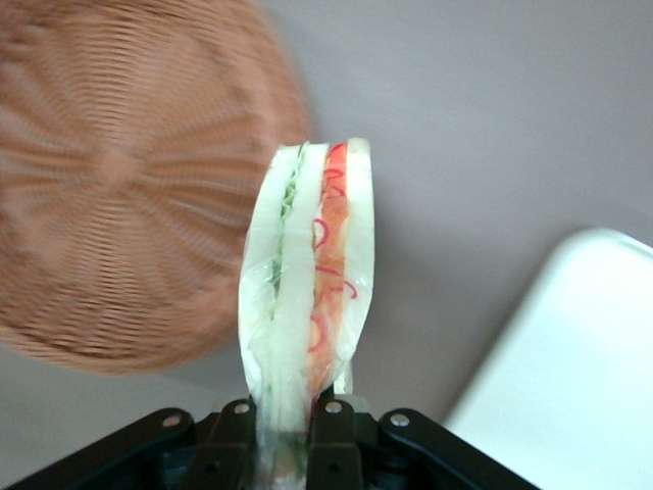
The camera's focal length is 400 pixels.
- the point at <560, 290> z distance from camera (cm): 29
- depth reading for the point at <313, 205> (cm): 15
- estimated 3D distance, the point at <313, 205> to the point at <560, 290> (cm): 23
